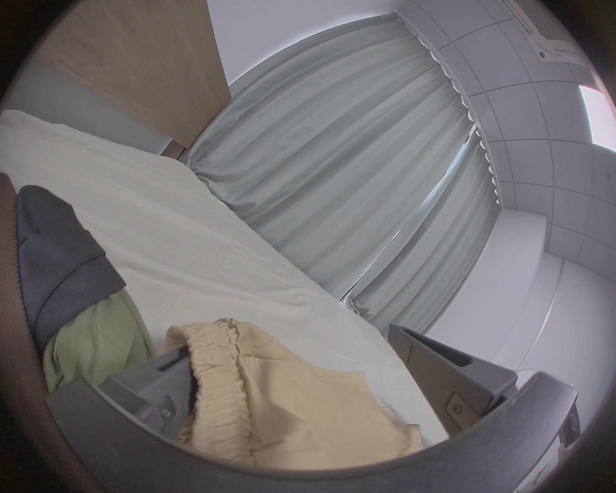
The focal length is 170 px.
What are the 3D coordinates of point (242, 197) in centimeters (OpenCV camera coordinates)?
(-36.8, -27.9, 88.5)

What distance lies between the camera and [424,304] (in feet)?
4.848

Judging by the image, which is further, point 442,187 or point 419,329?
point 419,329

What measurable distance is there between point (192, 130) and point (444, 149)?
1944mm

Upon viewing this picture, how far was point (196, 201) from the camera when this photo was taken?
518 millimetres

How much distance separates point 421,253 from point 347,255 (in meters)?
0.709

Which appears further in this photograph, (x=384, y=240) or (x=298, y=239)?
(x=384, y=240)

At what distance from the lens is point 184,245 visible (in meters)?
0.275

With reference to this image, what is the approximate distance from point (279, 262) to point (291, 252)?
263mm

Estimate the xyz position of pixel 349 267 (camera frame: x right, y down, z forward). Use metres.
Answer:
(0.306, 0.148, 1.188)

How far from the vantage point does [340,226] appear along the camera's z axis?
1.086 meters

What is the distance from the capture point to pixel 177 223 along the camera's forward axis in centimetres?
30.7

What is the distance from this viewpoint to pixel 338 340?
0.500m

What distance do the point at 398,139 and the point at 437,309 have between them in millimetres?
1833

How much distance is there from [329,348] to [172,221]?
0.487 meters

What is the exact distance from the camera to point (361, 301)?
50.87 inches

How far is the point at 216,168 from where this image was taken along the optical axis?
810mm

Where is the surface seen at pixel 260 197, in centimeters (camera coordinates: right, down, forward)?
(-26.6, -27.6, 90.1)

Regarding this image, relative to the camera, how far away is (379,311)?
4.690 feet

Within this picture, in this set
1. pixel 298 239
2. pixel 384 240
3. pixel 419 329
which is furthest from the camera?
pixel 419 329

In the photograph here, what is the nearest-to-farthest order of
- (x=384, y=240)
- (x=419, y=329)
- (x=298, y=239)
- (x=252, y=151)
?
(x=252, y=151), (x=298, y=239), (x=384, y=240), (x=419, y=329)

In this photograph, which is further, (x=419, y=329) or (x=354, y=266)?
(x=419, y=329)

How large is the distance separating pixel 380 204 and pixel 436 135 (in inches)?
38.02
